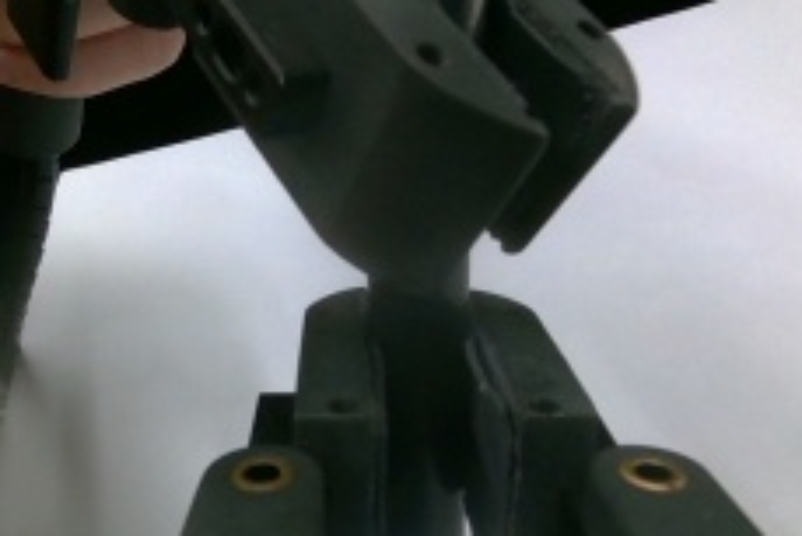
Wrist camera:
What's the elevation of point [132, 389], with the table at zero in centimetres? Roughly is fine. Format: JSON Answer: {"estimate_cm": 0}
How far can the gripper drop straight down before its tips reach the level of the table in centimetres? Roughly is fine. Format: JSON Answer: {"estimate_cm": 10}
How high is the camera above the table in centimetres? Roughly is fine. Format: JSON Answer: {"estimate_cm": 18}
